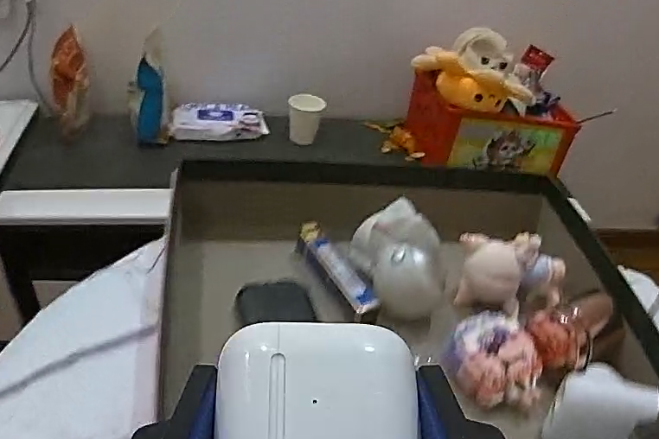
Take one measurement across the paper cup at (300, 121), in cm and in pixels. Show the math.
Physical size ≈ 11.0 cm
Endpoints: (293, 143), (310, 93)
Apparent size = sqrt((310 - 293)^2 + (143 - 93)^2) = 53 px
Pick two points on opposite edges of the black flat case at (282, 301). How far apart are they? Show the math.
Physical size ≈ 4.6 cm
Endpoints: (233, 305), (310, 299)
Apparent size = sqrt((310 - 233)^2 + (305 - 299)^2) = 77 px
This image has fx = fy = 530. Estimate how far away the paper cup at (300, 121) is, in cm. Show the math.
Depth = focal length * physical size / apparent size = 530 * 11.0 / 53 = 110.0 cm
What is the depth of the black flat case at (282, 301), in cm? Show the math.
Depth = focal length * physical size / apparent size = 530 * 4.6 / 77 = 31.7 cm
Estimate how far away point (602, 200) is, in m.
1.53
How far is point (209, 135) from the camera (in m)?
1.05
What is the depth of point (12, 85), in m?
1.02
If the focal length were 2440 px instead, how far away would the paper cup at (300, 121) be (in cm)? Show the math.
Depth = focal length * physical size / apparent size = 2440 * 11.0 / 53 = 506.4 cm
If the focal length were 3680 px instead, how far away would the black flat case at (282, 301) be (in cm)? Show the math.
Depth = focal length * physical size / apparent size = 3680 * 4.6 / 77 = 219.8 cm
